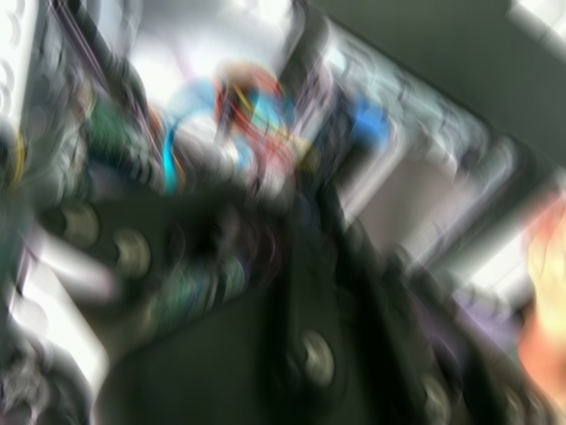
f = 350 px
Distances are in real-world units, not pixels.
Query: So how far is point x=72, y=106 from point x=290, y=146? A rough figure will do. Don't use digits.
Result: twenty-two centimetres
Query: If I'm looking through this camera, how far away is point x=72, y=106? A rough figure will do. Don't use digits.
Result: twenty-nine centimetres
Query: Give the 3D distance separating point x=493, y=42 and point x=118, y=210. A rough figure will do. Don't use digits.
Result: fourteen centimetres
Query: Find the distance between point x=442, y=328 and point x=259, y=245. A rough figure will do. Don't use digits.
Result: six centimetres
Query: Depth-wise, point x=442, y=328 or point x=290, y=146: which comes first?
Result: point x=442, y=328
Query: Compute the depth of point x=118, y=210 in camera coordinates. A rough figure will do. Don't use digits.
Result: eight centimetres
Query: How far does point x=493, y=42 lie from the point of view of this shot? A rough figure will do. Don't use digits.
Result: twelve centimetres
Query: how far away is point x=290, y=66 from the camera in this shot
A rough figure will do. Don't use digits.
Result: thirteen centimetres
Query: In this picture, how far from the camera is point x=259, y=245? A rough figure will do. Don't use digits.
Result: eleven centimetres
